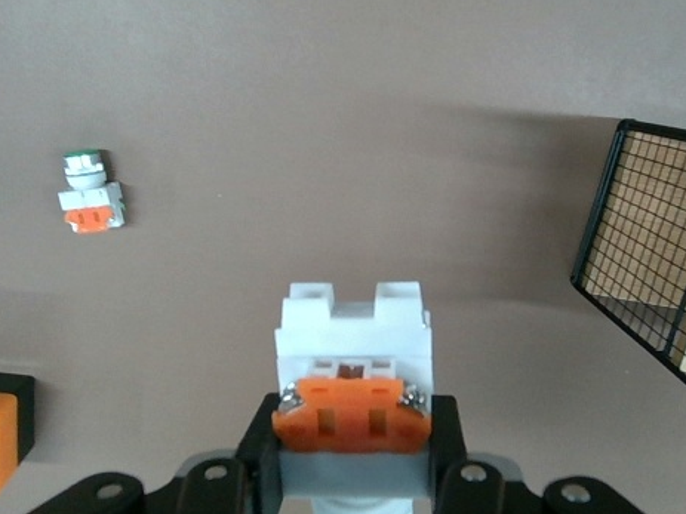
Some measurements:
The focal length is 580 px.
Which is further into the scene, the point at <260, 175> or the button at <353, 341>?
The point at <260, 175> is more distant.

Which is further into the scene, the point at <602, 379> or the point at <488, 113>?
The point at <602, 379> is more distant.

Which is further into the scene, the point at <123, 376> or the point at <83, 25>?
The point at <123, 376> is more distant.

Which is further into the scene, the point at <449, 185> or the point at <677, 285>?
The point at <449, 185> is more distant.

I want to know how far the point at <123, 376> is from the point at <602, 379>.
Around 458 mm.

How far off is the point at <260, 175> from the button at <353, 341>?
Close to 362 mm.

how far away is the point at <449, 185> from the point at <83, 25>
Looks like 317 mm.

